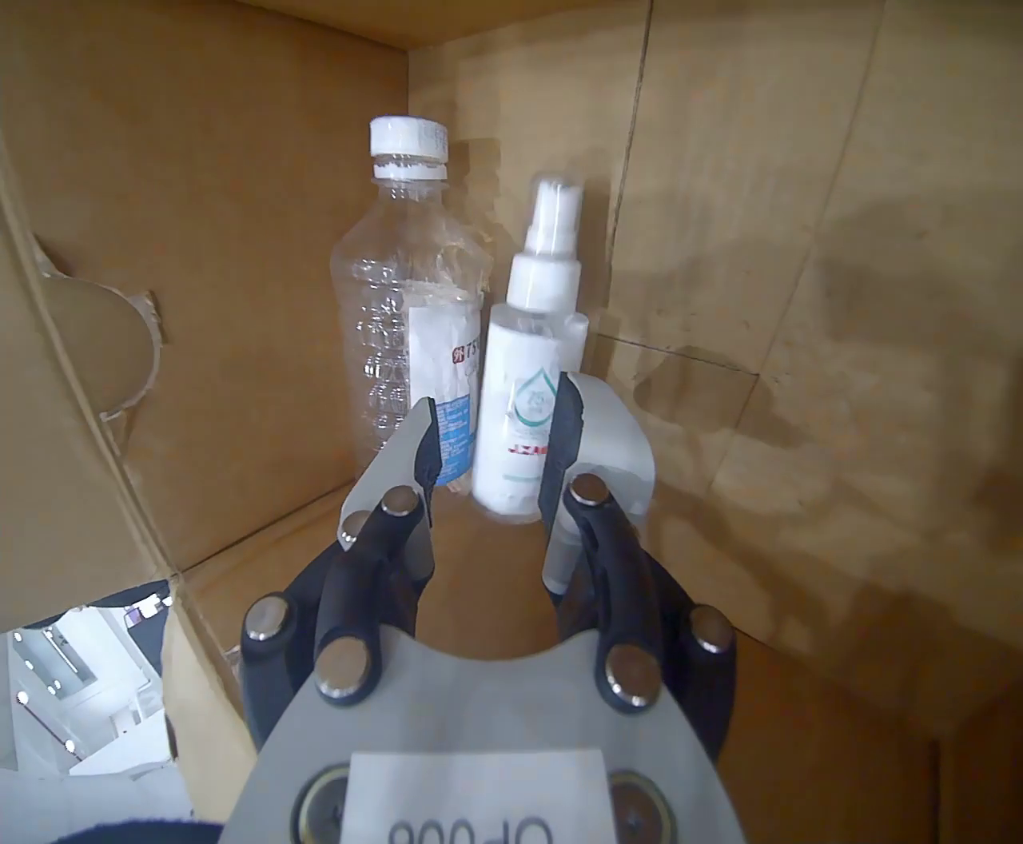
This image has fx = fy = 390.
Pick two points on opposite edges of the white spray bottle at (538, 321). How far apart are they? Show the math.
Physical size ≈ 13.9 cm
Edge pixels: (499, 519), (567, 182)
Size in pixels = √((567 − 499)² + (519 − 182)²) = 344 px
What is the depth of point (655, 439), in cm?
15.9
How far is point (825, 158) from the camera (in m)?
0.096
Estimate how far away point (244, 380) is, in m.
0.169
